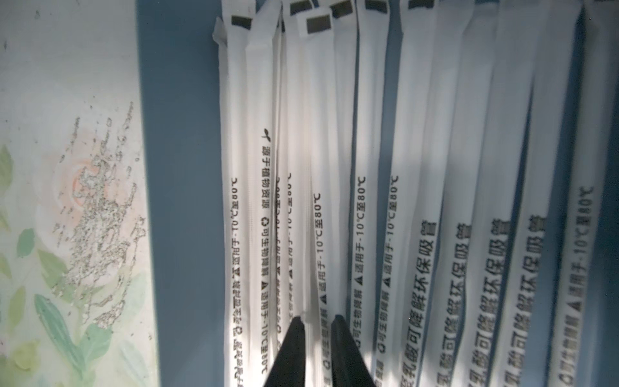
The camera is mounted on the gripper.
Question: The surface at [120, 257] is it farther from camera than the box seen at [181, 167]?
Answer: Yes

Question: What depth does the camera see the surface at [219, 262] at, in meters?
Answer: ~0.107 m

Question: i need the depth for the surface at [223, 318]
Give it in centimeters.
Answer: ~11.0 cm

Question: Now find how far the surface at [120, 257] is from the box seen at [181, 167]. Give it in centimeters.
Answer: ~10.1 cm

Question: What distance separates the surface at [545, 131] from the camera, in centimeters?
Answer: ~8.0 cm

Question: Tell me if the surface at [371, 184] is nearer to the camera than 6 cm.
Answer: No

